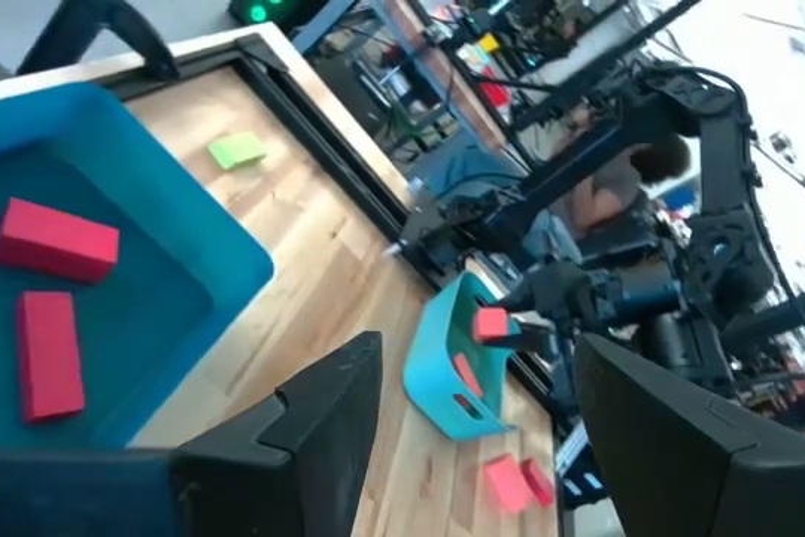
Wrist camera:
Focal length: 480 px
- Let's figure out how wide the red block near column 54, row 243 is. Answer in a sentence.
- I'd put it at 3.8 cm.
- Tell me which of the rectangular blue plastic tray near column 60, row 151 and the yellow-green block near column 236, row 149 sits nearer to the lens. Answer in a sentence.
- The rectangular blue plastic tray is closer.
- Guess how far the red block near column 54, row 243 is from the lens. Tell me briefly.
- Roughly 29.2 cm.
